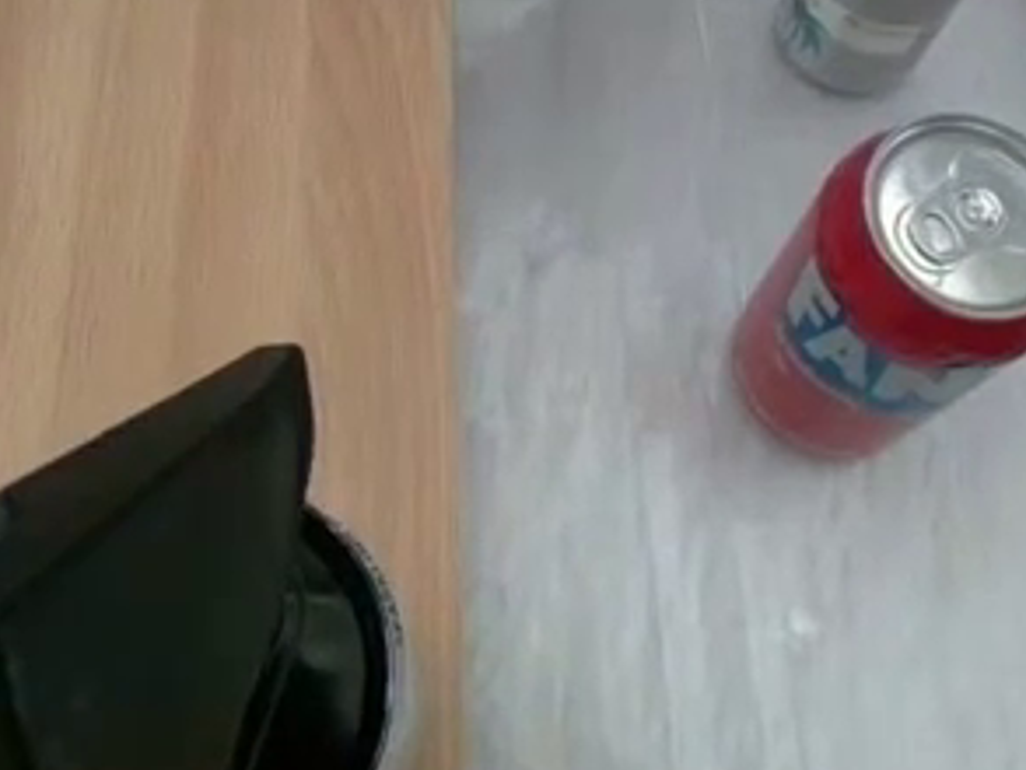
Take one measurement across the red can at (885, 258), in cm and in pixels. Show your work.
Actual size ≈ 6.3 cm
Edge pixels: (829, 175), (971, 387)
Size in pixels = √((971 - 829)² + (387 - 175)²) = 255 px
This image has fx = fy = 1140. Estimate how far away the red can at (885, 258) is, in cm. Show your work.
Depth = focal length × actual size / size in pixels = 1140 × 6.3 / 255 = 28.2 cm
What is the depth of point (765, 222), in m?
0.404
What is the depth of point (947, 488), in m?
0.369
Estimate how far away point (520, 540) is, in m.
0.348
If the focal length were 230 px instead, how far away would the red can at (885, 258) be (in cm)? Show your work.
Depth = focal length × actual size / size in pixels = 230 × 6.3 / 255 = 5.7 cm
